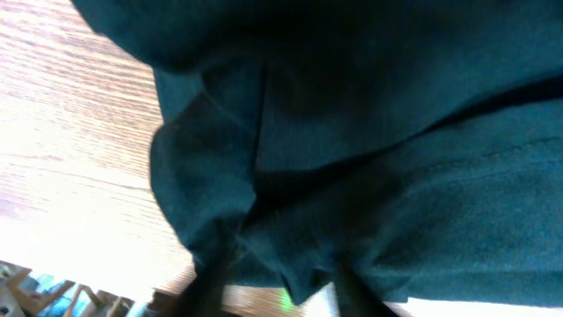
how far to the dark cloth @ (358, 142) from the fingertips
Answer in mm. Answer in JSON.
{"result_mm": 50}
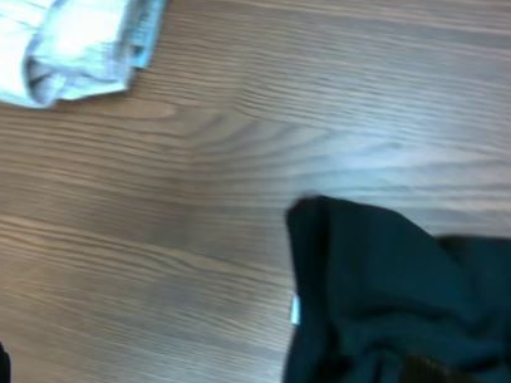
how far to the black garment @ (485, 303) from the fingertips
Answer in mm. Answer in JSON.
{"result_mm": 296}
